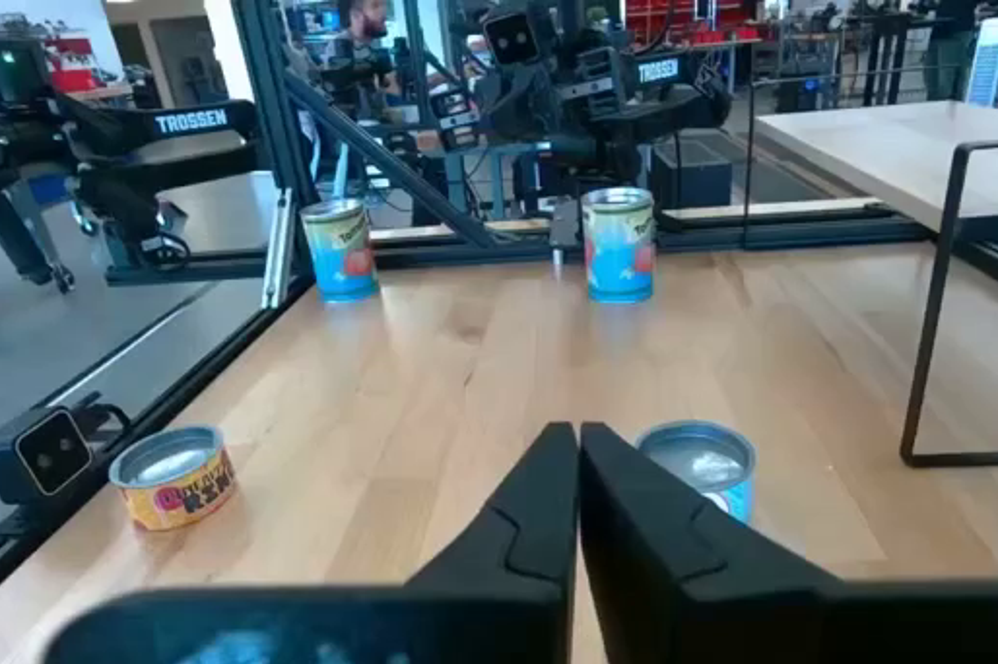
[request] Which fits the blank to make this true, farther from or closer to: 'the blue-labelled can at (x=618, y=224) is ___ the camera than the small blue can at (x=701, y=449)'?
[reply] farther from
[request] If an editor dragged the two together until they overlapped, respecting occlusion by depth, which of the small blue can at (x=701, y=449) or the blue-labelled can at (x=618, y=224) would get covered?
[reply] the blue-labelled can
